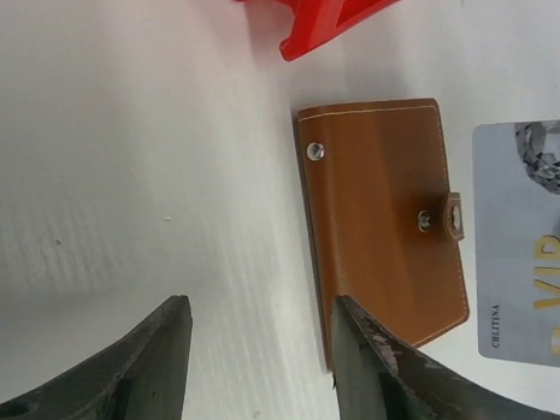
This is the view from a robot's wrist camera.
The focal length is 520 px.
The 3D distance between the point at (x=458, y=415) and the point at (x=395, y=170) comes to 158 mm.
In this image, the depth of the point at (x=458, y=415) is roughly 66 mm.
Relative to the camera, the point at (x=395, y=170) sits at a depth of 217 mm.
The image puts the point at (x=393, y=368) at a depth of 89 mm.
